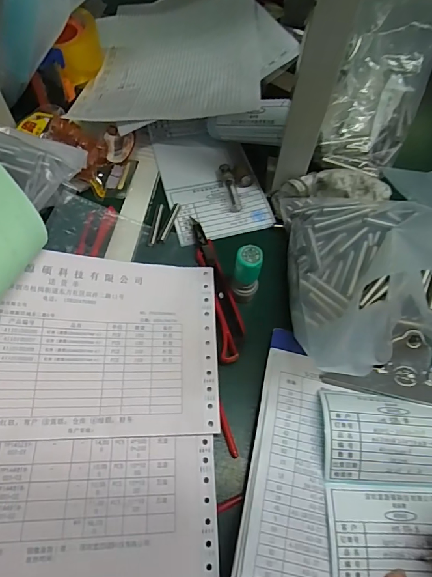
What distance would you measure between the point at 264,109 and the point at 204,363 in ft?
0.84

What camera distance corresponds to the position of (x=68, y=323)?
298 millimetres

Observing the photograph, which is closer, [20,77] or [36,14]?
[36,14]

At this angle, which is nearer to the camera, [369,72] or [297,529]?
[297,529]

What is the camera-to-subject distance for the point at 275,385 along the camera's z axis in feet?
0.97

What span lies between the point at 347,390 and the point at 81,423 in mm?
201

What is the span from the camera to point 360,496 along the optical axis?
0.853 feet

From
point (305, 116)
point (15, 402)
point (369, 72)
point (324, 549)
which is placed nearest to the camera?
point (324, 549)

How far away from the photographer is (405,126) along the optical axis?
44.0 cm

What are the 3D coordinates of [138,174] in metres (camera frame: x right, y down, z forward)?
(-0.084, -0.123, 0.414)

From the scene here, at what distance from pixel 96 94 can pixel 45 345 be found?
326 mm

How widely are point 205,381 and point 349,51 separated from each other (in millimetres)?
360

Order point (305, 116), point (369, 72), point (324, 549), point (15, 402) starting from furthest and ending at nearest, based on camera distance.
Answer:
point (369, 72)
point (305, 116)
point (15, 402)
point (324, 549)

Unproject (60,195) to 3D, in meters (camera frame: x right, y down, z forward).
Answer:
(-0.147, -0.088, 0.364)

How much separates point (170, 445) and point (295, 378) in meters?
0.11

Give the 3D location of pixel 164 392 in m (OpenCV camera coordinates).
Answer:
(-0.039, 0.079, 0.291)

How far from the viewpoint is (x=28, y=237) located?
0.875 ft

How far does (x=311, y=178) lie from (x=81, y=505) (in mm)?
327

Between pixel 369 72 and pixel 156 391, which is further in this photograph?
pixel 369 72

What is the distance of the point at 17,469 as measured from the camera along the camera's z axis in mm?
258

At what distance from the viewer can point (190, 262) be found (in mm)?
368

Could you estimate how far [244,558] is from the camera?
239 mm

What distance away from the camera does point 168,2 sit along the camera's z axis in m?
0.55
